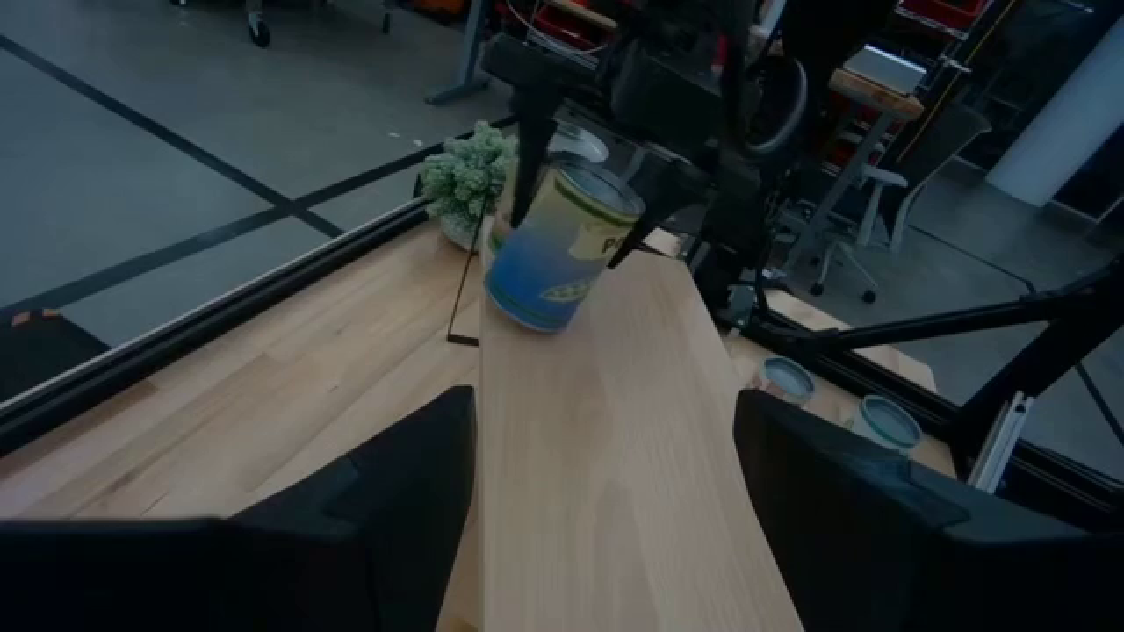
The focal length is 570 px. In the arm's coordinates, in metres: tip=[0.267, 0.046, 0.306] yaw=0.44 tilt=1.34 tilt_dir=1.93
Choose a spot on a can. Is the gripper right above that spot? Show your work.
Can: at (583, 213)
Where the gripper would land: below the picture
Gap right in the picture ~ 0.019 m
Gap up in the picture ~ 0.238 m
Picture right, in the arm's axes = (cos(yaw), sin(yaw)) = (cos(0.44), sin(0.44)) = (0.905, 0.426)
Picture up, in the arm's axes = (-sin(yaw), cos(yaw)) = (-0.426, 0.905)
Move = gap right * picture right + gap up * picture up = 0.019 * (0.905, 0.426) + 0.238 * (-0.426, 0.905) = (-0.084, 0.223) m
New position = tip + move = (0.267, 0.046) + (-0.084, 0.223) = (0.183, 0.269) m
Length of the move = sqrt((-0.084)**2 + 0.223**2) = 0.238 m
Lined up (within 0.02 m)? 0.238 >= 0.02, so no
